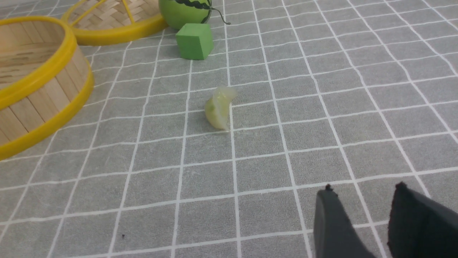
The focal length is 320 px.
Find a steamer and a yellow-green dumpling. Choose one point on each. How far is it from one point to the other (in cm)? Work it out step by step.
Steamer: at (46, 93), depth ~ 33.9 cm
Yellow-green dumpling: at (219, 108), depth ~ 33.0 cm
Gap in the image plane ~ 18.1 cm
Depth gap = 33.9 - 33.0 = 0.9 cm
Distance = sqrt(gap in the image plane**2 + depth gap**2) = sqrt(18.1**2 + 0.9**2) = 18.1 cm
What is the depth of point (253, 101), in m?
0.36
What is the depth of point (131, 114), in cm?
36.7
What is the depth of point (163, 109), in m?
0.37
